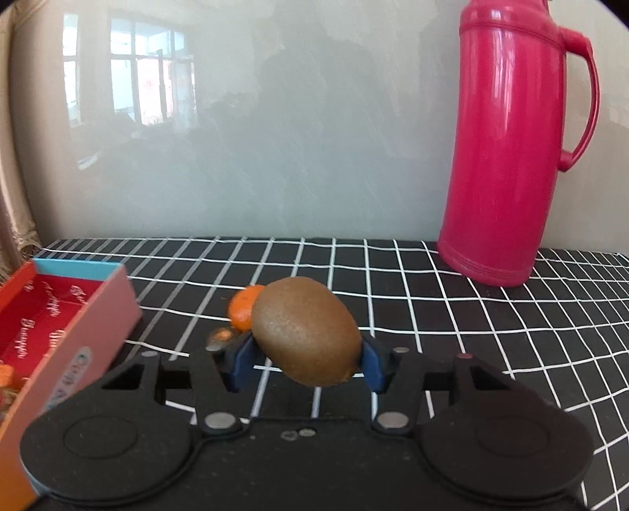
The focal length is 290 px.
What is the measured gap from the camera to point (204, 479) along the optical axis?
3.9 centimetres

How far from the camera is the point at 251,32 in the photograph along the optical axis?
0.896 feet

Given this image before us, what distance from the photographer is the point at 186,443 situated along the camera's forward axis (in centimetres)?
4.6

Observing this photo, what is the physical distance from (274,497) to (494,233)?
1.026 ft

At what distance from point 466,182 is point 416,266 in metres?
0.111

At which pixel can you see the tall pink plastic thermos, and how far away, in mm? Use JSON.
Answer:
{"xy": [515, 146], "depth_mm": 213}

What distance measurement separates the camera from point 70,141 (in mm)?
360

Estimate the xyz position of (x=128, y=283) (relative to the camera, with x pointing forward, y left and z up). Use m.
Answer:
(0.229, 0.161, -0.014)

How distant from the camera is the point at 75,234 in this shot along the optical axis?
46.1cm

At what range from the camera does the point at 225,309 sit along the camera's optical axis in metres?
0.263

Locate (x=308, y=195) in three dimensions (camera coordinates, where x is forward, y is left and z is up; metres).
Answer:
(0.384, -0.001, 0.097)

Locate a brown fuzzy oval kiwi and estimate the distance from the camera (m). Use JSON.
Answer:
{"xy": [305, 332], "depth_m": 0.108}

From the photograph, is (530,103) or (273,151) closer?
(530,103)

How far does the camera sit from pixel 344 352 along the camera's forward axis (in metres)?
0.109

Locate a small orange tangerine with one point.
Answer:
[244, 311]

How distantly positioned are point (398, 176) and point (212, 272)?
0.259m

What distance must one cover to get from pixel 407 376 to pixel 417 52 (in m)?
0.365

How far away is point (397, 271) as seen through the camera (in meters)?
0.309

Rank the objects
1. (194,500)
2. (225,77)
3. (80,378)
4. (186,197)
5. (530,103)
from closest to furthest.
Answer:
(194,500) → (80,378) → (530,103) → (225,77) → (186,197)

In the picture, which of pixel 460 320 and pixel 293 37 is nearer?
pixel 460 320
